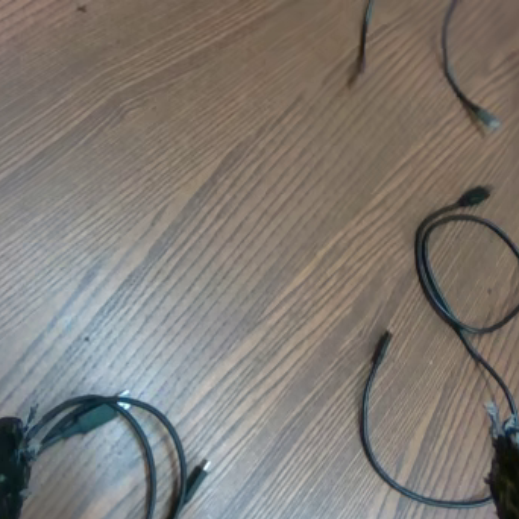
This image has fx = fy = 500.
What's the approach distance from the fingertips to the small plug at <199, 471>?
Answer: 177 millimeters
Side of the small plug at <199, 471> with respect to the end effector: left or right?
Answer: left
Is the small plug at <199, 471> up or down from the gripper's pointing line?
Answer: down
